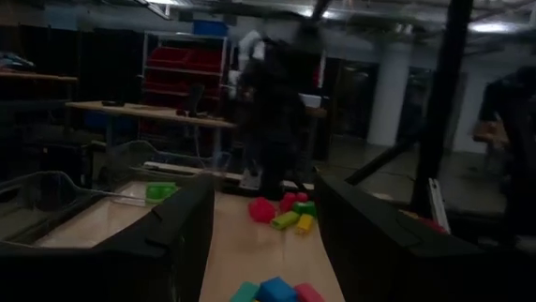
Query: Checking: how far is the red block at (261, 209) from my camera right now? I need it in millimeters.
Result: 635 mm.
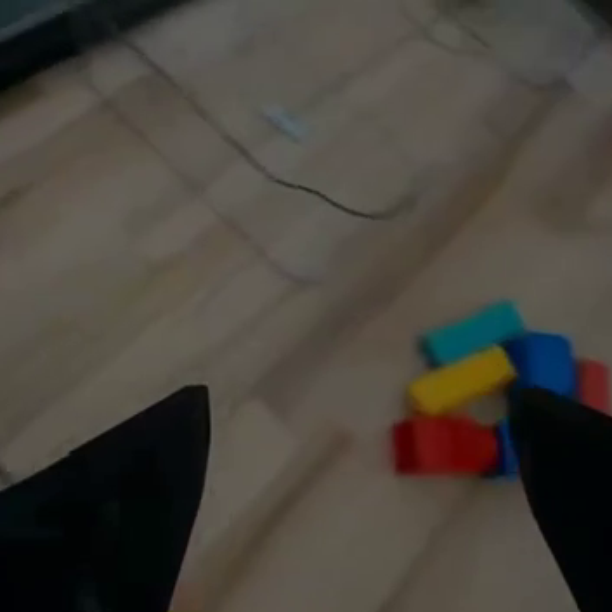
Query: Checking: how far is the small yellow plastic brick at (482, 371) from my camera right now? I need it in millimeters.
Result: 365 mm.
